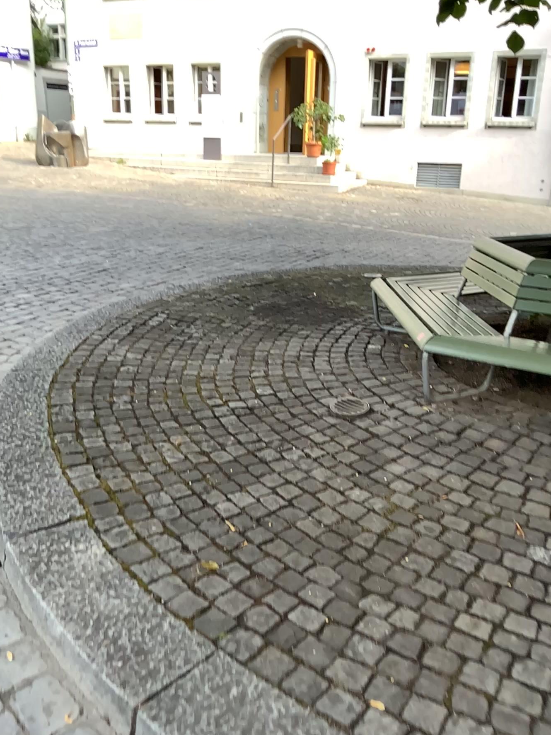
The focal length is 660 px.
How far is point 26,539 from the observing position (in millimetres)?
2172

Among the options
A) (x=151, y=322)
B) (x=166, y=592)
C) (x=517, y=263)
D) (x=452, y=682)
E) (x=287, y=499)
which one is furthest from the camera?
(x=151, y=322)

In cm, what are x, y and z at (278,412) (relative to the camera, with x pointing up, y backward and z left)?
(-22, -327, -1)

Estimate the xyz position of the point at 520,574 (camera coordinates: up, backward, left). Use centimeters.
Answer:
(-67, -213, -79)

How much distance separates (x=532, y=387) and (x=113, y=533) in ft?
8.29

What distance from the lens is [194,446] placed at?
289 cm

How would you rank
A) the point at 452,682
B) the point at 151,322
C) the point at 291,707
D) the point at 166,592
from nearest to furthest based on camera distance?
1. the point at 291,707
2. the point at 452,682
3. the point at 166,592
4. the point at 151,322

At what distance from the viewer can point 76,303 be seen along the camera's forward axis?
488 centimetres

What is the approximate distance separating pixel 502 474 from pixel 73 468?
68.2 inches

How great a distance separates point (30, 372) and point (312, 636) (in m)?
2.37

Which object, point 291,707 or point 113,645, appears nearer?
point 291,707

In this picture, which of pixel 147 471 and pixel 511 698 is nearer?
pixel 511 698

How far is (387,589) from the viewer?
6.65 feet

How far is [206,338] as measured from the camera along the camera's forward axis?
435 centimetres

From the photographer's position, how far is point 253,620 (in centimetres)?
186

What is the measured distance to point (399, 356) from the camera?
13.3 feet

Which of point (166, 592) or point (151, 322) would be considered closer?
point (166, 592)

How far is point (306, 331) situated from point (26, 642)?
9.95 ft

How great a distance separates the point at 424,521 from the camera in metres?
2.38

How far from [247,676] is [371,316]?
3582 millimetres

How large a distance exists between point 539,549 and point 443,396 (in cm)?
129

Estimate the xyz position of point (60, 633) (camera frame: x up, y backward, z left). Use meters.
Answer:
(-0.72, -1.80, 0.58)

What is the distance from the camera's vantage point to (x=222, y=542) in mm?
2215
